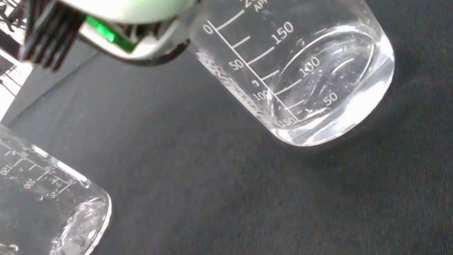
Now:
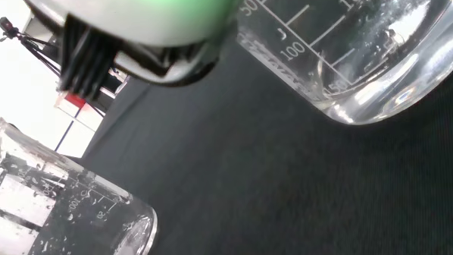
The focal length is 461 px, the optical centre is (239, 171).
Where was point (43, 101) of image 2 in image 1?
out of view
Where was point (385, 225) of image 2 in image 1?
[317, 219]
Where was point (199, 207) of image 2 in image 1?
[156, 194]
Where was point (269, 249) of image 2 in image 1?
[227, 232]
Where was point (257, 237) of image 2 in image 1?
[216, 223]
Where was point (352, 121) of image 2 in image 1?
[294, 143]
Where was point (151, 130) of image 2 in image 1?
[88, 114]
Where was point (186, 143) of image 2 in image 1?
[134, 134]
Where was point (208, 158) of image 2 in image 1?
[161, 151]
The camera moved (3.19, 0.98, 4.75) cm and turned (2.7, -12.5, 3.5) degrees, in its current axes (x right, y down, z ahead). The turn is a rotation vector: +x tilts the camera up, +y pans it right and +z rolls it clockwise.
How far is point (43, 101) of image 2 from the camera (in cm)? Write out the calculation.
Same point in image 1: out of view, so can't triangulate
Depth ≈ 277.3 cm
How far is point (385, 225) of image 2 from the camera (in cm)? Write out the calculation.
Same point in image 1: (317, 219)
Lens distortion: small
Corrected for the turn = (317, 219) rotated by (-2.7, 12.5, -3.5) degrees = (431, 237)
Shift in x = 431 - 385 = 46 px
Pixels from centre = 431 - 239 = 192 px
Depth = (focal length × move right - pixels from centre × move ahead) / shift = (461 × 3.19 - 192 × 4.75) / 46 = (1470.59 - 912) / 46 = 558.59 / 46 = 12.1 cm
